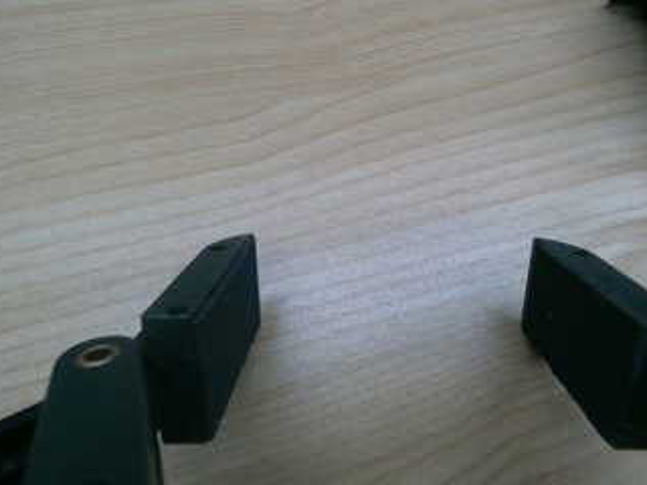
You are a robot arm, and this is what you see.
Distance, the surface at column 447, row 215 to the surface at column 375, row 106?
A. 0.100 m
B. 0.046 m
B
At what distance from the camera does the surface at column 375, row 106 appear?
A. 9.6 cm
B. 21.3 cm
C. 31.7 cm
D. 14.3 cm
D
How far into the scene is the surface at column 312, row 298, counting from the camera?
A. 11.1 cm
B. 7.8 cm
A
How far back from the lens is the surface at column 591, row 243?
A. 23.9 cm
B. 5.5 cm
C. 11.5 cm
C
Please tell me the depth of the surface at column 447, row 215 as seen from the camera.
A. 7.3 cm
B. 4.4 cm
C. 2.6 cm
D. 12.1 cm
D
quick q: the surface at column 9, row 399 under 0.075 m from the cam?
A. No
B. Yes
A
